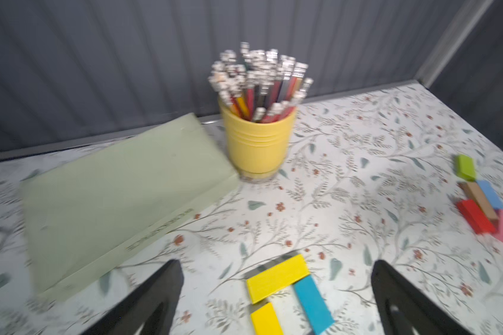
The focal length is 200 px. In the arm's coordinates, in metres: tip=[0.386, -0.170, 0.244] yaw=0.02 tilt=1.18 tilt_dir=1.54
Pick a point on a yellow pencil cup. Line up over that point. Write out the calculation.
Yellow pencil cup: pixel (257, 142)
Where the gripper would land: (256, 312)
Error right in the image ≈ -0.013 m
Error up in the image ≈ 0.176 m
Image right, in the arm's axes = (cos(yaw), sin(yaw)) = (cos(0.02), sin(0.02)) = (1.000, 0.020)
Image up, in the arm's axes = (-sin(yaw), cos(yaw)) = (-0.020, 1.000)
Move = error right · image right + error up · image up = -0.013 · (1.000, 0.020) + 0.176 · (-0.020, 1.000) = (-0.017, 0.176) m
Goal = tip + move = (0.386, -0.170) + (-0.017, 0.176) = (0.369, 0.006) m
Length of the move = √((-0.017)² + 0.176²) = 0.177 m
Already lined up (within 0.02 m)? 0.177 ≥ 0.02, so no
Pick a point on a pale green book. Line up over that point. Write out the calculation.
Pale green book: pixel (104, 204)
Where the gripper would land: (256, 312)
Error right in the image ≈ -0.231 m
Error up in the image ≈ 0.119 m
Image right, in the arm's axes = (cos(yaw), sin(yaw)) = (cos(0.02), sin(0.02)) = (1.000, 0.020)
Image up, in the arm's axes = (-sin(yaw), cos(yaw)) = (-0.020, 1.000)
Move = error right · image right + error up · image up = -0.231 · (1.000, 0.020) + 0.119 · (-0.020, 1.000) = (-0.233, 0.114) m
Goal = tip + move = (0.386, -0.170) + (-0.233, 0.114) = (0.153, -0.056) m
Length of the move = √((-0.233)² + 0.114²) = 0.259 m
Already lined up (within 0.02 m)? 0.259 ≥ 0.02, so no
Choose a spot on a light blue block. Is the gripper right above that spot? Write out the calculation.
Light blue block: pixel (320, 319)
Where the gripper would land: (256, 312)
Error right in the image ≈ 0.085 m
Error up in the image ≈ -0.007 m
Image right, in the arm's axes = (cos(yaw), sin(yaw)) = (cos(0.02), sin(0.02)) = (1.000, 0.020)
Image up, in the arm's axes = (-sin(yaw), cos(yaw)) = (-0.020, 1.000)
Move = error right · image right + error up · image up = 0.085 · (1.000, 0.020) + (-0.007) · (-0.020, 1.000) = (0.085, -0.005) m
Goal = tip + move = (0.386, -0.170) + (0.085, -0.005) = (0.471, -0.175) m
Length of the move = √(0.085² + (-0.005)²) = 0.085 m
Lined up (within 0.02 m)? 0.085 ≥ 0.02, so no
